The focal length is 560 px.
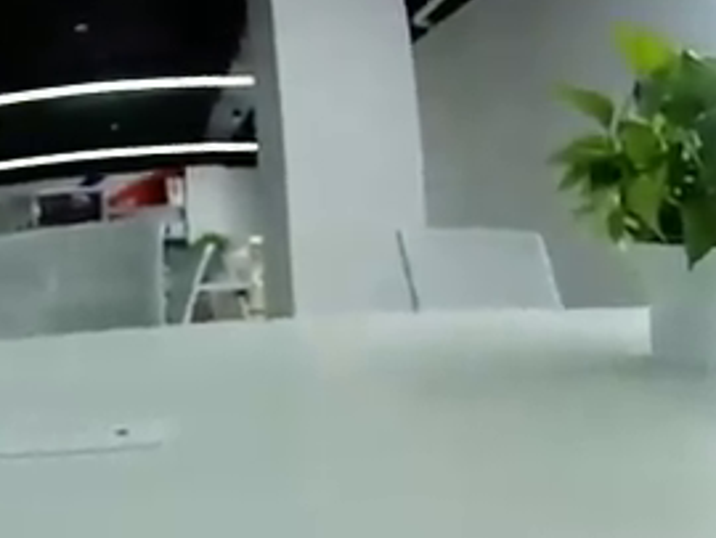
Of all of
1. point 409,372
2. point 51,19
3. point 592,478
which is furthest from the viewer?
point 51,19

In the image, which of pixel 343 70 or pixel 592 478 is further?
pixel 343 70

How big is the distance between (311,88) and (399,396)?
2316 mm

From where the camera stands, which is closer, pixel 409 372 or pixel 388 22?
pixel 409 372

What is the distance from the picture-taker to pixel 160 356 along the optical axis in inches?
23.69

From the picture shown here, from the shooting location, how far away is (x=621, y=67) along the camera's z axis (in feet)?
6.97

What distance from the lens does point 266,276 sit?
2.94 m

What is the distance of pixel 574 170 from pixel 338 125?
80.67 inches

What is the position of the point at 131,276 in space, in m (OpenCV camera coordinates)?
(-0.471, 0.008, 1.113)

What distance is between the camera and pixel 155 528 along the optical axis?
20.0cm

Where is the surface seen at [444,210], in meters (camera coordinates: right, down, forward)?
(0.572, -0.391, 3.670)

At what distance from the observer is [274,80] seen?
101.31 inches

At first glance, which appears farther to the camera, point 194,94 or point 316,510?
point 194,94

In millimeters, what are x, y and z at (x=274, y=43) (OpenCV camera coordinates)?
(-334, -1079, 2507)

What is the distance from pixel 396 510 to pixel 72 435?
8.53 inches

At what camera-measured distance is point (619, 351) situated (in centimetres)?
64.8

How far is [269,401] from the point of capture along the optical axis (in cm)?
40.6

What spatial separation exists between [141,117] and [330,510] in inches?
184.05

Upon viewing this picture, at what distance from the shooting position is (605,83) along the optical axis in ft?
7.33

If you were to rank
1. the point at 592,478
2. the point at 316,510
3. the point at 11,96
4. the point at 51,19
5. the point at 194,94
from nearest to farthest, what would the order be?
the point at 316,510, the point at 592,478, the point at 51,19, the point at 11,96, the point at 194,94

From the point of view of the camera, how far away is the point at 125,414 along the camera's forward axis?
368mm

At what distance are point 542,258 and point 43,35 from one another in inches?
132.44

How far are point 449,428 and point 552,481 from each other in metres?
0.10
